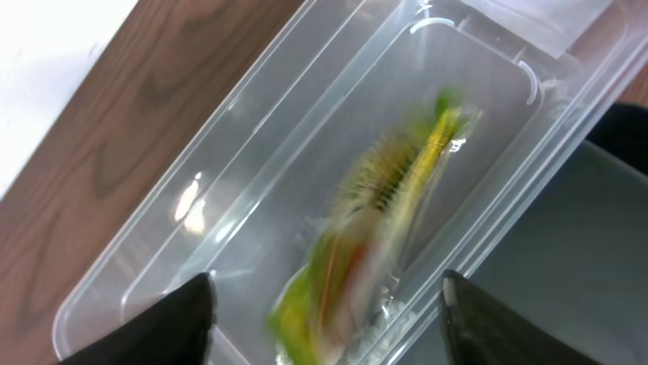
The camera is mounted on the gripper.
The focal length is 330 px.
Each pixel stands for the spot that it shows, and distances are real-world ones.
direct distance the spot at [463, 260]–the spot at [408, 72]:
5.5 in.
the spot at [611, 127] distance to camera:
7.7 in.
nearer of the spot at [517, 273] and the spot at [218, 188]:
The spot at [517, 273].
